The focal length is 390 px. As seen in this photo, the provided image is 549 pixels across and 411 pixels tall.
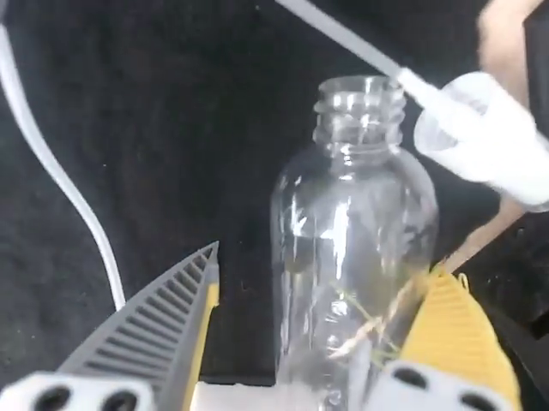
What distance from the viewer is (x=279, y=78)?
0.369 ft

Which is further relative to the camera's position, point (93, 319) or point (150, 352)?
point (93, 319)

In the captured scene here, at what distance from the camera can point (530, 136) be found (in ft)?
0.379

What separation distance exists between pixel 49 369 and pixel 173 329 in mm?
108

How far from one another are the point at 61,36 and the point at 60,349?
0.123 metres

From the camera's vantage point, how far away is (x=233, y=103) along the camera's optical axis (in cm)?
11.6

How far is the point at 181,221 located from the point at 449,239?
0.308ft

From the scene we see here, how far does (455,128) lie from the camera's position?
0.115 meters

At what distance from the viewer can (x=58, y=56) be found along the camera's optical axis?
0.110m

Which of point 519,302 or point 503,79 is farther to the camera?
point 519,302

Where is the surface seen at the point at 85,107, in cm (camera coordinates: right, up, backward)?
(-5.3, 2.8, -11.7)

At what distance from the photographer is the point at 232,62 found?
0.111 metres

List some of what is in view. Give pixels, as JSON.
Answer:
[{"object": "uncapped bottle", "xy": [355, 214]}]

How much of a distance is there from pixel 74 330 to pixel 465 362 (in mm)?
141

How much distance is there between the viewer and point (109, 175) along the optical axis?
127mm

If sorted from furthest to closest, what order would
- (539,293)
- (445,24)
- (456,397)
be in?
(539,293), (445,24), (456,397)

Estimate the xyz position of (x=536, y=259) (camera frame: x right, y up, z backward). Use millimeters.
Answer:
(97, -21, -140)

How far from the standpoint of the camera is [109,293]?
0.149m
